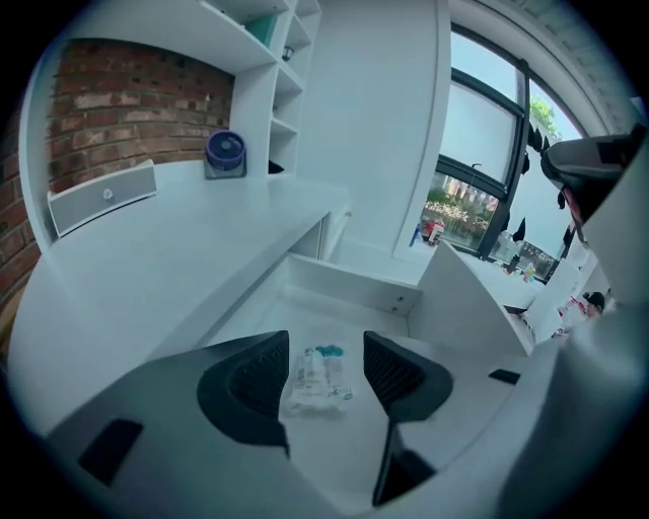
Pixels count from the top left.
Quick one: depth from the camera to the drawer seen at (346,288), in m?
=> 0.307m
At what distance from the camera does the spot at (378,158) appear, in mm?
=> 769mm
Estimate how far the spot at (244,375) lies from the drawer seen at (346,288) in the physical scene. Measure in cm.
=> 26.7cm
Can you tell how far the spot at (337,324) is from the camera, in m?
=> 0.269m
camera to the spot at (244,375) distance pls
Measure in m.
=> 0.050m
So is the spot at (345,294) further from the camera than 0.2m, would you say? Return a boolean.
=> true
